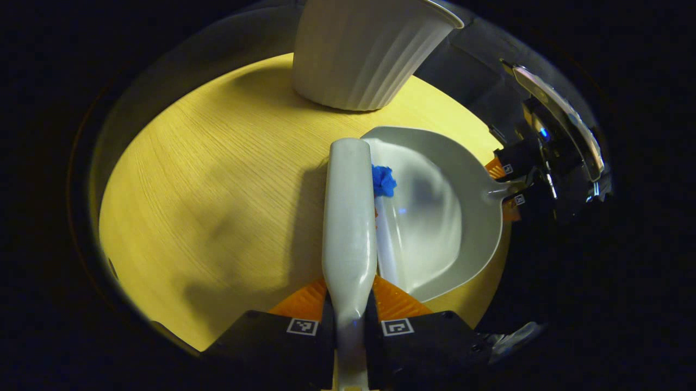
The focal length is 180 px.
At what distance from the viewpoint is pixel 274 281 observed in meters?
0.142

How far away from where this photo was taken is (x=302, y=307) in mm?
88

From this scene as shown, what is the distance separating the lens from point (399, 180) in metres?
0.197

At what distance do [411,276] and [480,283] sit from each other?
15.7 cm

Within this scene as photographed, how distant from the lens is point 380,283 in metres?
0.121

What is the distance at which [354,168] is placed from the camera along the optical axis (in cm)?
13.7

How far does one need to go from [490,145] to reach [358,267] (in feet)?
1.492

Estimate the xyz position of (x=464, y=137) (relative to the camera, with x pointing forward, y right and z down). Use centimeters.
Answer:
(28.4, 24.7, -14.7)

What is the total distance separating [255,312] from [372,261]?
0.274 feet

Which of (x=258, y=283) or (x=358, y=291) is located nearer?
(x=358, y=291)

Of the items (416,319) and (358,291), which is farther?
(358,291)

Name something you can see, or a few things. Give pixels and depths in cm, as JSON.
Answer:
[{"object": "small broom", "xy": [349, 217], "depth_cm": 12.0}]

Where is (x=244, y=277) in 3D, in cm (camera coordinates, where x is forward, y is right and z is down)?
(13.6, -10.3, 8.9)

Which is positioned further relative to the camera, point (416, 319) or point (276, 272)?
point (276, 272)

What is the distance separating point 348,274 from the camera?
0.101m

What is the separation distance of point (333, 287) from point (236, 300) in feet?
0.404

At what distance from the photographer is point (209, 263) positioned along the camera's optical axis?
130 mm

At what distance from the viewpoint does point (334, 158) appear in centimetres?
14.3
